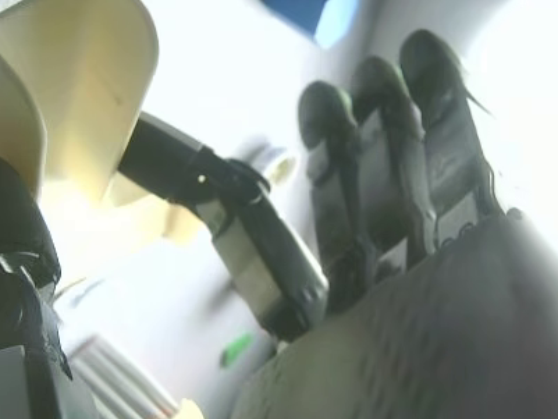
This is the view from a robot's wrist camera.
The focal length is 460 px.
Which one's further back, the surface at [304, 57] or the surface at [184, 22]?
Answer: The surface at [304, 57]
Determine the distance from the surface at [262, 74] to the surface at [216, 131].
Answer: 43mm
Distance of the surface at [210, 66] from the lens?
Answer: 238mm
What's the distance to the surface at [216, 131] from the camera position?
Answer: 274mm
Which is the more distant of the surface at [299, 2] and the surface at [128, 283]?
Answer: The surface at [128, 283]
